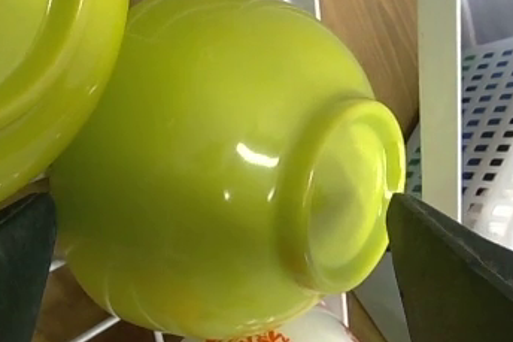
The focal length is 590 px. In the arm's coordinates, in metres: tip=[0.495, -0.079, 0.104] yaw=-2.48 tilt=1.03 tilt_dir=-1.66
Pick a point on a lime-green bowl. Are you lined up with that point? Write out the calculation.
Lime-green bowl: at (224, 185)
Spot straight below the gripper: (221, 210)
Offset right in the picture ≈ -0.010 m
Offset up in the picture ≈ 0.010 m
Picture right, in the arm's axes = (cos(yaw), sin(yaw)) = (cos(-2.48), sin(-2.48)) = (-0.789, -0.614)
Picture up, in the arm's axes = (-sin(yaw), cos(yaw)) = (0.614, -0.789)
Move = offset right × picture right + offset up × picture up = -0.010 × (-0.789, -0.614) + 0.010 × (0.614, -0.789) = (0.014, -0.002) m
Goal = tip + move = (0.495, -0.079) + (0.014, -0.002) = (0.509, -0.081) m
Distance to move = √(0.014² + (-0.002)²) = 0.014 m
Lined up (within 0.02 m)? 0.014 < 0.02, so yes
